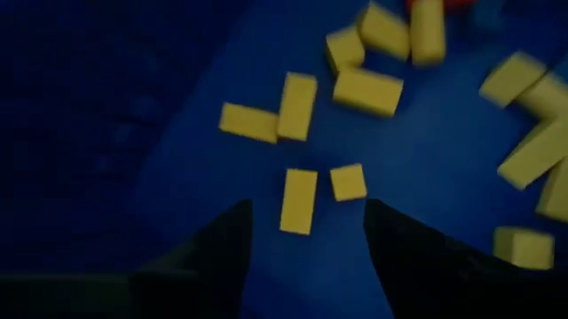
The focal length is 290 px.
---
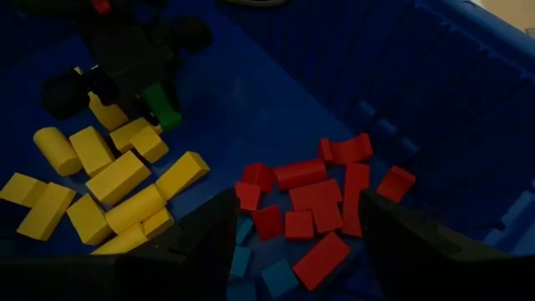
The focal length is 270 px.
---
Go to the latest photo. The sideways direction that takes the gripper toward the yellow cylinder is left.
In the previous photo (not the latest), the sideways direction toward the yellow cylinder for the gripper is right.
